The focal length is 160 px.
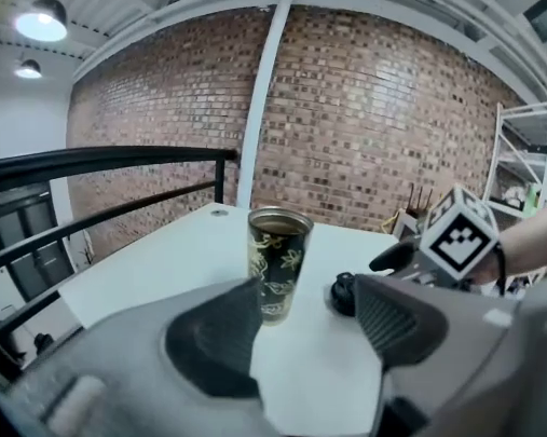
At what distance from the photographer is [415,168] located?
2.949 feet

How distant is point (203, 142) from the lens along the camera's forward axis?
1.269 meters

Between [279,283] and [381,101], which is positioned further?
[381,101]

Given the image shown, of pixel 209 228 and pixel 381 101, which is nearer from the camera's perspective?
pixel 209 228

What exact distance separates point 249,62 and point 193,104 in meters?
0.599

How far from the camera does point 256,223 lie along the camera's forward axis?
0.184 m

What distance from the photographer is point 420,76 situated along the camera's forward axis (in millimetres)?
627

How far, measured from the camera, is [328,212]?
1.193 meters

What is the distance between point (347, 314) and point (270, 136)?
116.9 cm

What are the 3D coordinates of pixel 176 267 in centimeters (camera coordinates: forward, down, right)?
(32.4, 10.4, -20.4)

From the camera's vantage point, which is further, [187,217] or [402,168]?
[402,168]

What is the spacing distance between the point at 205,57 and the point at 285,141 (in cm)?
109.6

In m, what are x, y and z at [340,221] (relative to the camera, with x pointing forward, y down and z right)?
(1.195, 0.033, 0.516)

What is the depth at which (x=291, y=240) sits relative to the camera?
0.171 metres

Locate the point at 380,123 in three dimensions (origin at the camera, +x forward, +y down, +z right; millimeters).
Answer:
(869, -663, 740)

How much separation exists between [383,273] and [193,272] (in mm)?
444

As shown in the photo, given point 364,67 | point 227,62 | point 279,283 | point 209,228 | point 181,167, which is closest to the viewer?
point 279,283

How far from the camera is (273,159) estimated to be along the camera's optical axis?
116.3cm

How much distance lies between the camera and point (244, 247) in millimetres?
430

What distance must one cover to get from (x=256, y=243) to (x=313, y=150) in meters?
1.064

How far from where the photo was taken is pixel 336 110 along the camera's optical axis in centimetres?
92.5

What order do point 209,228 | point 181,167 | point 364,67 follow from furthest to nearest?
1. point 181,167
2. point 364,67
3. point 209,228

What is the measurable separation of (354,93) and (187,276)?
1.334 metres
